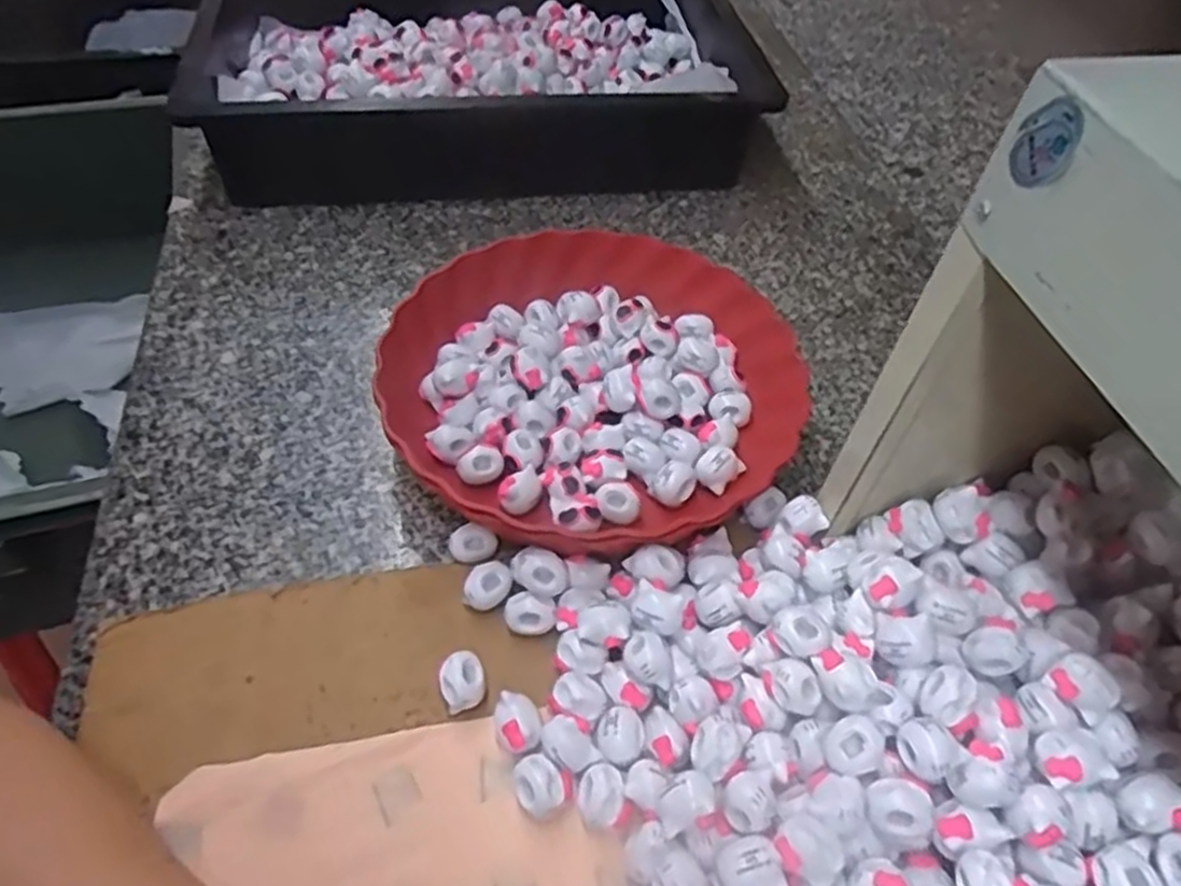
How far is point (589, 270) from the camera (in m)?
0.474
